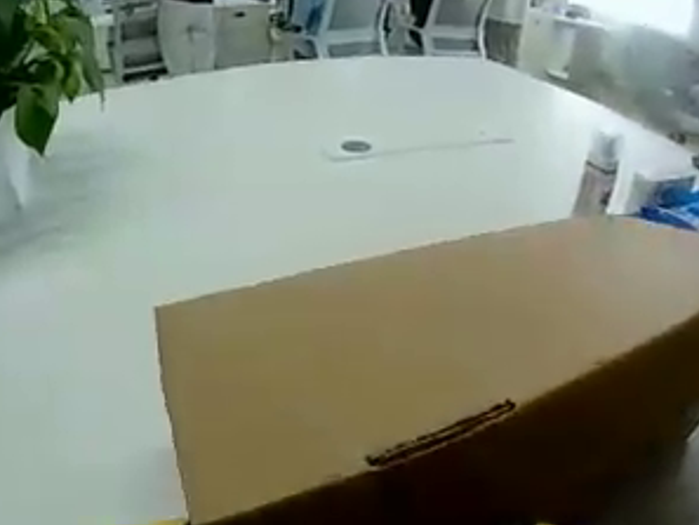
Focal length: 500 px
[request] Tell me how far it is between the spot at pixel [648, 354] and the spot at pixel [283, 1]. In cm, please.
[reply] 344.0 cm
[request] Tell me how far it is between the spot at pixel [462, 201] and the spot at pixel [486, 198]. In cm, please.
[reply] 3.0 cm
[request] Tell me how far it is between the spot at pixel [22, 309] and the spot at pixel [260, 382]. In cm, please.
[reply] 33.9 cm
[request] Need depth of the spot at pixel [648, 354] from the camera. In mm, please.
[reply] 133 mm
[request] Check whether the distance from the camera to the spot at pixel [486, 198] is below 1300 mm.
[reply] Yep
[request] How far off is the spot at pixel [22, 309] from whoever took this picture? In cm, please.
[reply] 36.0 cm
